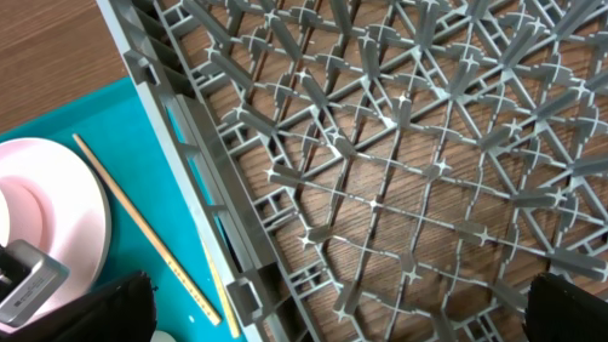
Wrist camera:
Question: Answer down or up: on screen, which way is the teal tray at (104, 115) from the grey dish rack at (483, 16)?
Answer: down

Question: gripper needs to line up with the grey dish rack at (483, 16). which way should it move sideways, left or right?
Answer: right

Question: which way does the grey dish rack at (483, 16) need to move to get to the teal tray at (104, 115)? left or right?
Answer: left

